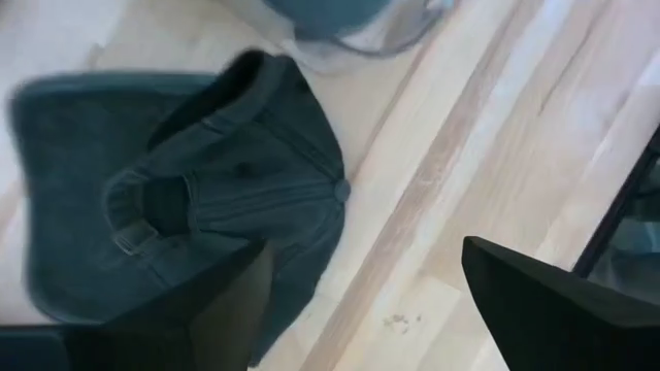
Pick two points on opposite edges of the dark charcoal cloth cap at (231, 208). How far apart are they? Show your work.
Actual span ~ 21.3 cm
Endpoints: (31, 229), (347, 196)
Apparent span = sqrt((347 - 31)**2 + (229 - 196)**2) = 318 px
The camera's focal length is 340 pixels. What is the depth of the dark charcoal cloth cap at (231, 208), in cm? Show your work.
Depth = focal length * actual span / apparent span = 340 * 21.3 / 318 = 22.8 cm
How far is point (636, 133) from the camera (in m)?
0.308
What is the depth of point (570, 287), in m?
0.069
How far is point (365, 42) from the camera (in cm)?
25.4
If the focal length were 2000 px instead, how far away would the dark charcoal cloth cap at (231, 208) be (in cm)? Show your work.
Depth = focal length * actual span / apparent span = 2000 * 21.3 / 318 = 134.0 cm
